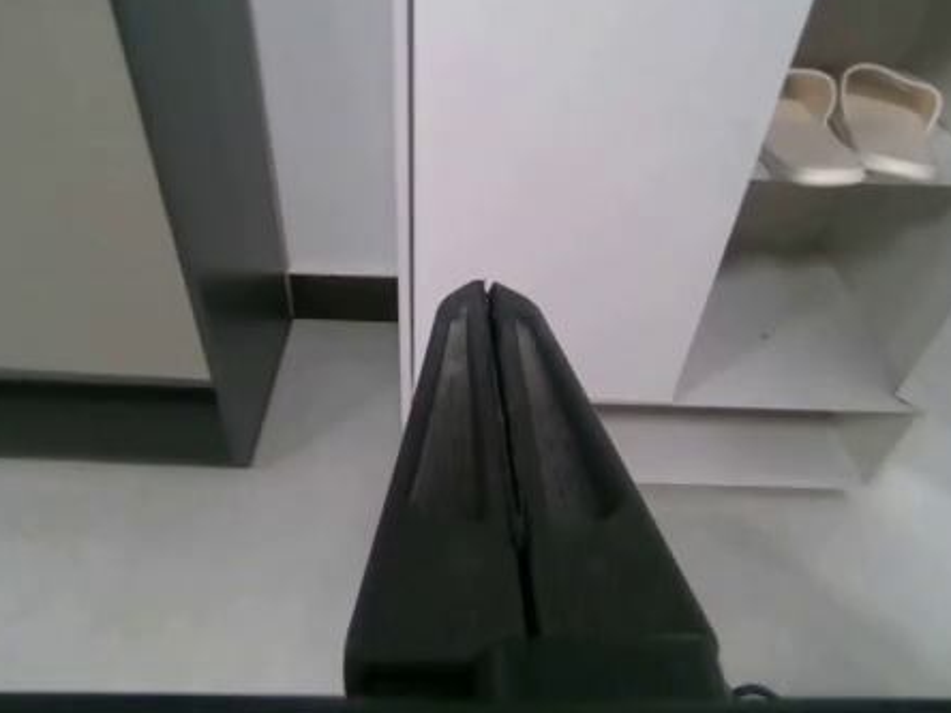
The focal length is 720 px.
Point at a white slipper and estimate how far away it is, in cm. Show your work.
Location: (887, 99)
Edge pixels: (839, 112), (932, 128)
Span in pixels = sqrt((932 - 839)**2 + (128 - 112)**2) = 94 px
True span ~ 7.7 cm
Distance from the camera = focal length * true span / span in pixels = 720 * 7.7 / 94 = 59.0 cm
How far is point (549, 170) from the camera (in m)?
0.510
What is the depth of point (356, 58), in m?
0.745
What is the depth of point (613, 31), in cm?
44.2
